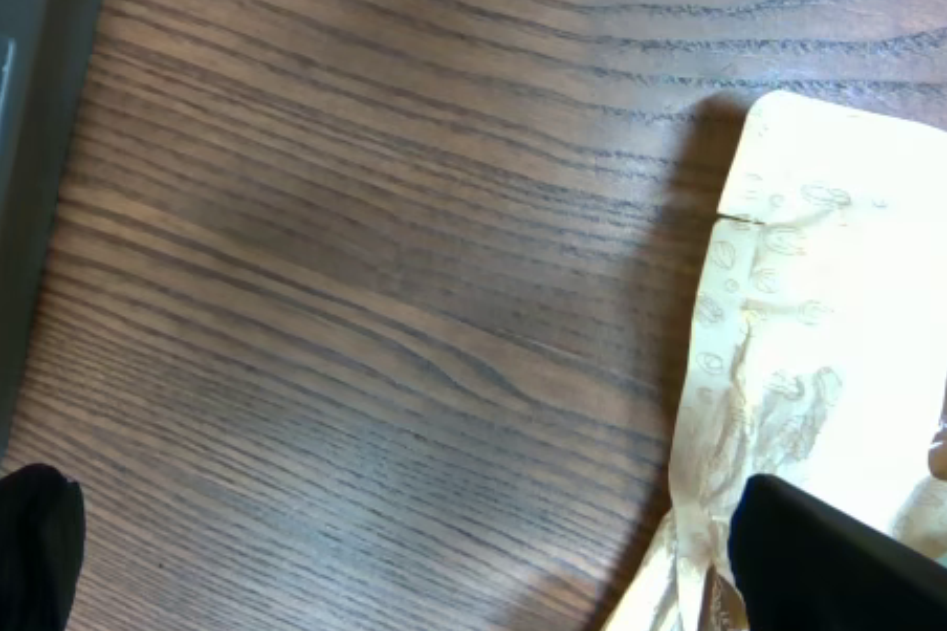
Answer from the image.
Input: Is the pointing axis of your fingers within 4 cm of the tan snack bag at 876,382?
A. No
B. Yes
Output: A.
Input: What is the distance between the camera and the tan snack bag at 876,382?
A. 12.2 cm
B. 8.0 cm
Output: A.
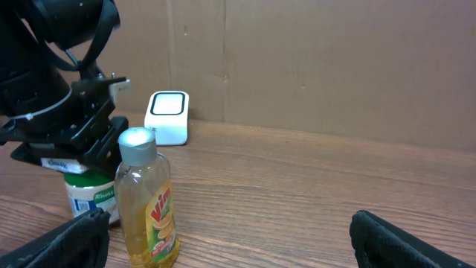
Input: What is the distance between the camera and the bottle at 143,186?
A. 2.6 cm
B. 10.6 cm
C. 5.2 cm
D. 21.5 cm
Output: D.
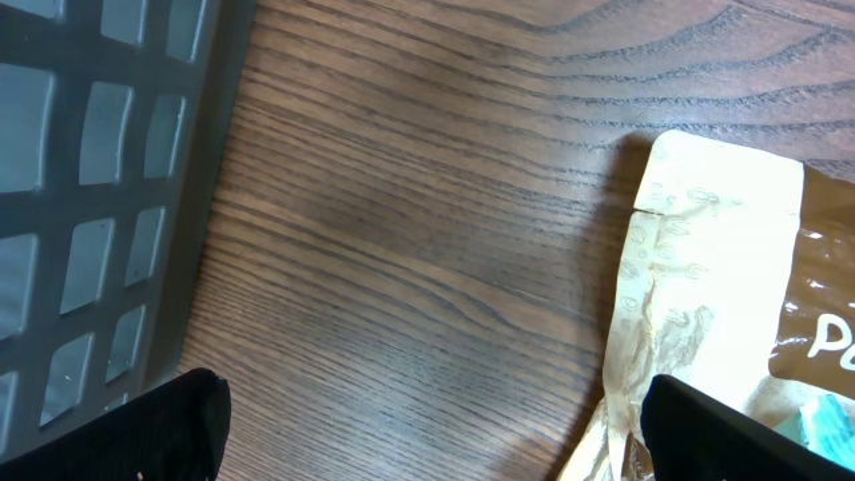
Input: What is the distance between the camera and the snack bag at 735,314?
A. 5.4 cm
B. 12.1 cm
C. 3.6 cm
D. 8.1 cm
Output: B.
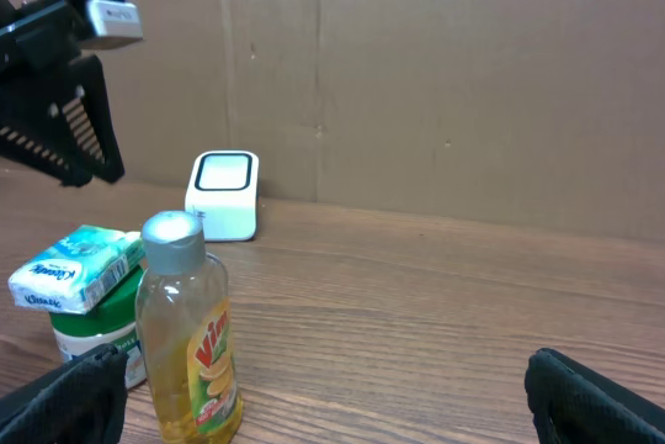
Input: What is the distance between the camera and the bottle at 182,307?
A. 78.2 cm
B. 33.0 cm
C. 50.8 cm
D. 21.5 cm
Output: D.
